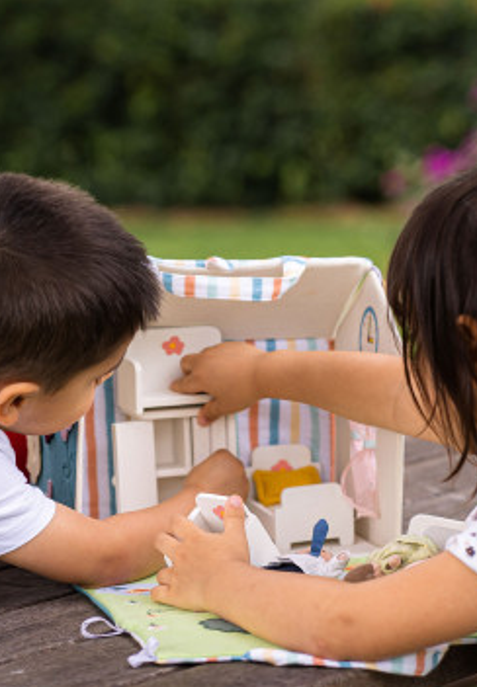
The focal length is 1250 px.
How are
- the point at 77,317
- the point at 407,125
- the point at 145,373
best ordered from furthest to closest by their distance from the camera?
the point at 407,125 > the point at 145,373 > the point at 77,317

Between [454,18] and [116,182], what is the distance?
3.01 m

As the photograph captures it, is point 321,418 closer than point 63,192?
No

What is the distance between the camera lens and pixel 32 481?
2.17 metres

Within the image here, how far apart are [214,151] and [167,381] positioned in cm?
811

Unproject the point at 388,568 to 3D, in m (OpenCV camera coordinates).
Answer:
(0.21, 0.31, 1.76)

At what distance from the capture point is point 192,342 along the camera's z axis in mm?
2045

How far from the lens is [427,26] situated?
912 cm

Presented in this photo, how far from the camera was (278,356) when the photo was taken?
6.62ft

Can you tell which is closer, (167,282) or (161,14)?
(167,282)

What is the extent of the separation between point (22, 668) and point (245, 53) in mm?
8669

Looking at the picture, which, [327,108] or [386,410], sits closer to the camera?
[386,410]

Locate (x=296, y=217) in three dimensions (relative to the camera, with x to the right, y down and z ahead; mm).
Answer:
(454, -992, 9808)

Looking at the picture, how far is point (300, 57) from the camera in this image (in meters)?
9.81

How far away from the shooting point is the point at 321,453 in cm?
221

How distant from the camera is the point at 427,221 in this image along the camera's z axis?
1.53 metres

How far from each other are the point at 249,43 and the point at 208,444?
8.11 metres

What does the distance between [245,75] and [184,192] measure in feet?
3.48

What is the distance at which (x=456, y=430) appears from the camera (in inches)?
67.8

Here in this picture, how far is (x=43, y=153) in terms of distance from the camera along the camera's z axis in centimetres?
1014

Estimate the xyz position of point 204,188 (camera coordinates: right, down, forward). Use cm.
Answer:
(-28, -125, 1002)

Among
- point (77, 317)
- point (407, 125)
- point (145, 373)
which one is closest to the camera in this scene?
point (77, 317)

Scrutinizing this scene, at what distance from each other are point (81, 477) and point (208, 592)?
43 cm
